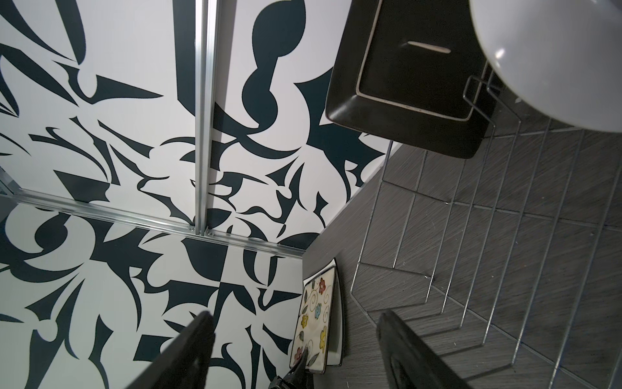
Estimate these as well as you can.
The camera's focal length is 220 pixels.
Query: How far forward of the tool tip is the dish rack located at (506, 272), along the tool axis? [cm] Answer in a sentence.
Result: That'd be 12 centimeters.
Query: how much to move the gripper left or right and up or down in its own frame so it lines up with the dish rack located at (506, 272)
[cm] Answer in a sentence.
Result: Go 24 centimeters to the right and 9 centimeters down.
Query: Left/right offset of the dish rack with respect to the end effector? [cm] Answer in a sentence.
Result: It comes to 24 centimeters to the right.
